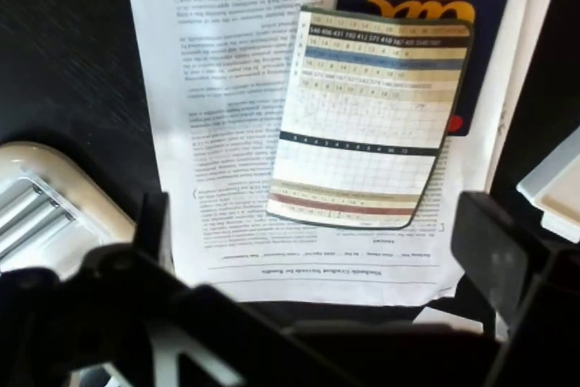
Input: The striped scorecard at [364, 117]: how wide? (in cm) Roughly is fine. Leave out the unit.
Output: 10
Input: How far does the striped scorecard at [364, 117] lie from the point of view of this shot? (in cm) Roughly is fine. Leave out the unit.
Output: 32
